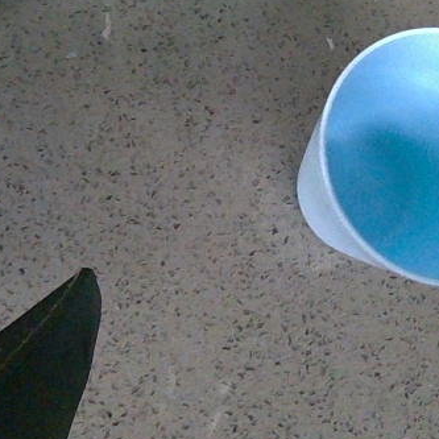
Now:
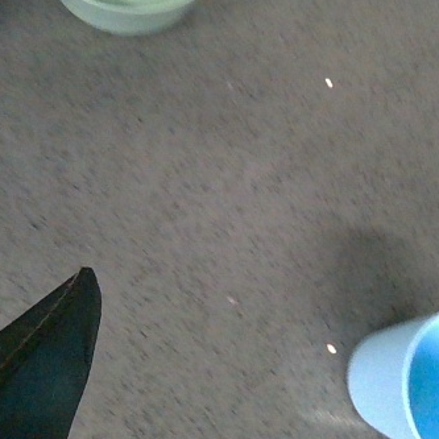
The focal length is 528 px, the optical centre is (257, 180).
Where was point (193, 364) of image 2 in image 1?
out of view
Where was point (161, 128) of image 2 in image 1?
[240, 119]
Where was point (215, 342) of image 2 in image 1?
[348, 421]
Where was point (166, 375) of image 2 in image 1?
out of view
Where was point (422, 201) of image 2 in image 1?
out of view
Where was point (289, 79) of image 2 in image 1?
[413, 20]
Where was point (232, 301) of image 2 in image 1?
[366, 360]
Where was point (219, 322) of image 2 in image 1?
[350, 392]
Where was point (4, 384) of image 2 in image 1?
on the gripper
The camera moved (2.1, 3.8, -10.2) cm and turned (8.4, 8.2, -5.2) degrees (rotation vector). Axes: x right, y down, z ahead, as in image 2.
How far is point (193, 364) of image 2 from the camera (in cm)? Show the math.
In image 1: out of view, so can't triangulate
Depth ≈ 29.4 cm
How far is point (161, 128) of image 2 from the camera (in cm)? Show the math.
In image 1: (240, 119)
Lens distortion: small
With the camera's turn undone = (240, 119) rotated by (-8.4, -8.2, 5.2) degrees = (166, 192)
Parallax in y = 192 − 128 = 64 px
Pixels from centre = 192 − 180 = 12 px
Depth = (focal length × move down − pixels from centre × move ahead) / parallax = (528 × 3.8 − 12 × (-10.2)) / 64 = (2006.4 − (-122.4)) / 64 = 2128.8 / 64 = 33.3 cm
